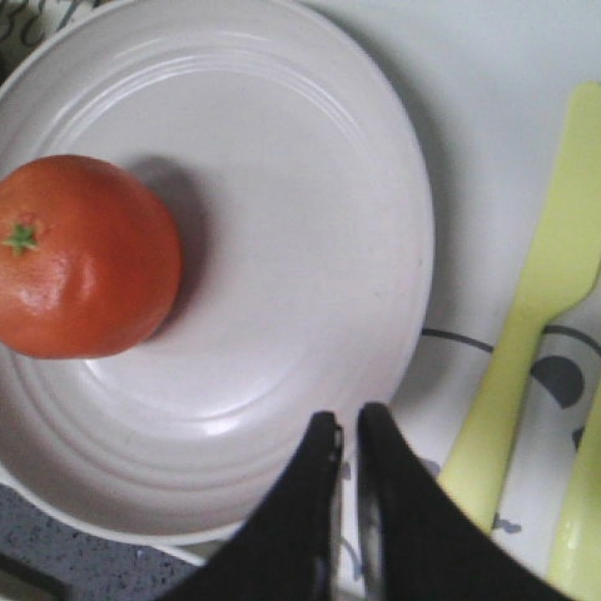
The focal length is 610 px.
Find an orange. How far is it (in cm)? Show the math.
Location: (68, 257)
Opposite edges: (70, 155), (70, 358)
Size in the image = 358 - 155 = 203 px
Actual size ≈ 6.6 cm
Depth = focal length × actual size / size in the image = 610 × 6.6 / 203 = 19.8 cm
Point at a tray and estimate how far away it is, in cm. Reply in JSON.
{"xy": [485, 77], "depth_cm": 21.7}
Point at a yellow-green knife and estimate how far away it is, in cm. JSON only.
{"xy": [537, 302], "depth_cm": 20.0}
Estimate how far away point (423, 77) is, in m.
0.22
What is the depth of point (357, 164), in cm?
22.6
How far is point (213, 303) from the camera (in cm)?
23.5
